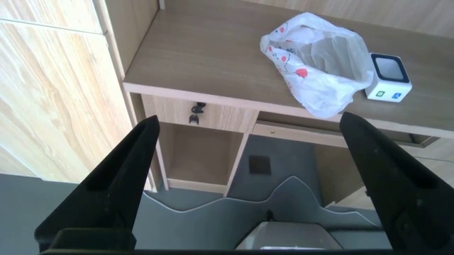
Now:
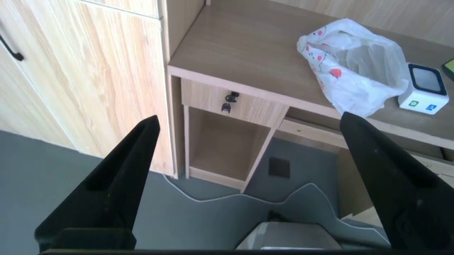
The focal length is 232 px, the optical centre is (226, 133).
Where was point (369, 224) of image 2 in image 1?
[351, 208]
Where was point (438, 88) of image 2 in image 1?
[400, 76]
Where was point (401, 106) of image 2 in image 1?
[368, 97]
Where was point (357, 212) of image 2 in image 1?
[340, 199]
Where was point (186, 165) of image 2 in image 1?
[164, 177]
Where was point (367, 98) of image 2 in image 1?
[335, 96]
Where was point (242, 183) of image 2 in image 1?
[224, 187]
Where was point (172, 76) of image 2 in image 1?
[131, 93]
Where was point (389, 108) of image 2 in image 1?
[358, 100]
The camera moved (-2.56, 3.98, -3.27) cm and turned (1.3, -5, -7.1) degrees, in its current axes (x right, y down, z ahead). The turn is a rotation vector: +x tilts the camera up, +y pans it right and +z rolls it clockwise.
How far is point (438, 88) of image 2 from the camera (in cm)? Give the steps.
Match in image 1: (400, 76)
Lens distortion: small
With the camera's turn undone = (400, 76) rotated by (-1.3, 5, 7.1) degrees = (439, 102)
Disparity in y = 102 - 88 = 14 px
Pixels from centre = 102 - 133 = -31 px
Depth = (focal length * move down - pixels from centre * move ahead) / disparity = (232 * 3.98 - (-31) * (-3.27)) / 14 = (923.36 - 101.37) / 14 = 821.99 / 14 = 58.7 cm
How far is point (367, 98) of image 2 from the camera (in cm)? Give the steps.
Match in image 1: (335, 96)
Lens distortion: small
With the camera's turn undone = (335, 96) rotated by (-1.3, 5, 7.1) degrees = (364, 115)
Disparity in y = 115 - 98 = 17 px
Pixels from centre = 115 - 133 = -18 px
Depth = (focal length * move down - pixels from centre * move ahead) / disparity = (232 * 3.98 - (-18) * (-3.27)) / 17 = (923.36 - 58.86) / 17 = 864.5 / 17 = 50.9 cm
